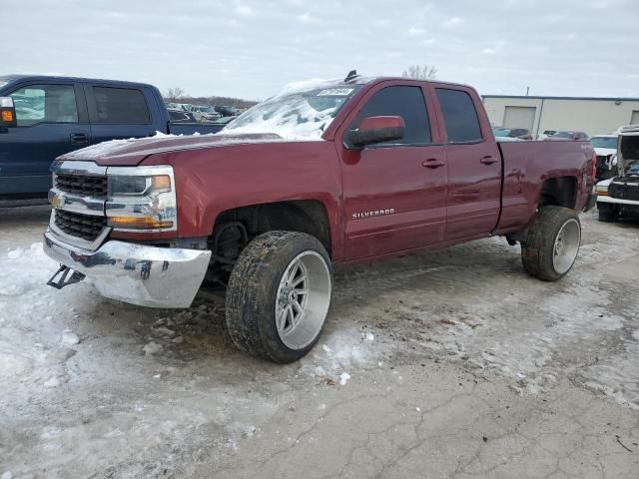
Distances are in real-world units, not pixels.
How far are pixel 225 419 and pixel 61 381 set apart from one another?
3.26ft

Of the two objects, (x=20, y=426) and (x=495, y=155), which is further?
(x=495, y=155)

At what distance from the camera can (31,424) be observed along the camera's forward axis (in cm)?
251

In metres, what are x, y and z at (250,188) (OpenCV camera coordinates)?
(-0.41, -0.30, 3.07)

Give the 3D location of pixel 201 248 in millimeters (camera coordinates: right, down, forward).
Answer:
(-665, 53, 2936)

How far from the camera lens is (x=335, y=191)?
3.55 metres

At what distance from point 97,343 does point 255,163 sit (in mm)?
1581

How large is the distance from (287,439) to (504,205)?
11.1 feet

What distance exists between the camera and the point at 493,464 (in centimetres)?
246

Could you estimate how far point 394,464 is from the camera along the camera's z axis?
241 cm

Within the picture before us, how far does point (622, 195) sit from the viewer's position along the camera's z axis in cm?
989

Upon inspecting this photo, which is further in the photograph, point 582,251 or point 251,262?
point 582,251

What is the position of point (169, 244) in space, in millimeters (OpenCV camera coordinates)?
(-823, 30, 2863)

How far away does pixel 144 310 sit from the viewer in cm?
396

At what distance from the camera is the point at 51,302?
3.97m

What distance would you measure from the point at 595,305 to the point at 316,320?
9.54ft

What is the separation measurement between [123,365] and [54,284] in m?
0.71

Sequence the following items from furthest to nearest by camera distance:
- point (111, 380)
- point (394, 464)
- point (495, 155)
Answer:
point (495, 155), point (111, 380), point (394, 464)

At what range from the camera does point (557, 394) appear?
3.12m

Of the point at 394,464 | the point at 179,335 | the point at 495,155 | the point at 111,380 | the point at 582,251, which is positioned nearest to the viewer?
the point at 394,464

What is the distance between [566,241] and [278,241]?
3.96 m

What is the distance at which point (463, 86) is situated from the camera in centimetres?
488
